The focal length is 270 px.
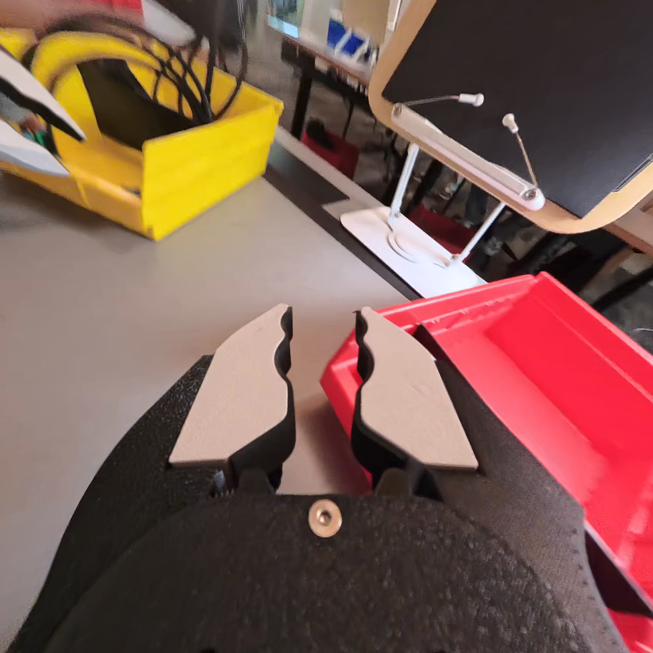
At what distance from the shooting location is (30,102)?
0.749 feet

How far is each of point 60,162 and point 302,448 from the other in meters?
0.321

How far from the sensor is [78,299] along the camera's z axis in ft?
0.775

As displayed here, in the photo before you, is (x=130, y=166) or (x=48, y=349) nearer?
(x=48, y=349)

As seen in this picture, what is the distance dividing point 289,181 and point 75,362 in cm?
42.6

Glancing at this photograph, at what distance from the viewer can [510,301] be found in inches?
12.81

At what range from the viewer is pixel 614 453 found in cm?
29.4

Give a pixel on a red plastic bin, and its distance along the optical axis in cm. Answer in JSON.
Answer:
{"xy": [530, 353], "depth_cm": 34.5}

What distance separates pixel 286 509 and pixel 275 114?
1.662 feet

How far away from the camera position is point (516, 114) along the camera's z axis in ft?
0.969

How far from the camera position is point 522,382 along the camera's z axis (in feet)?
1.123

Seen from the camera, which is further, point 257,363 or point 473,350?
point 473,350

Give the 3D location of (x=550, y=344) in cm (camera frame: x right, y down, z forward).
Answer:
(26.7, 2.2, 32.7)

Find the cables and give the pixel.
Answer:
(195,83)

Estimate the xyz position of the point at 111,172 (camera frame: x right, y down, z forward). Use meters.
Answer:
(-0.275, -0.196, 0.349)

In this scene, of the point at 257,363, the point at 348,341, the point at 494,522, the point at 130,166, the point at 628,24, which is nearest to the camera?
the point at 494,522

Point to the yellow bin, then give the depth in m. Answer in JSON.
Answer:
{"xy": [198, 177], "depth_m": 0.313}

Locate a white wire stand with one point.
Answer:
(435, 275)

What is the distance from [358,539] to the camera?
47mm

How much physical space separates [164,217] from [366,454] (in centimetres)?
32.8

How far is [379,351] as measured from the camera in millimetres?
97
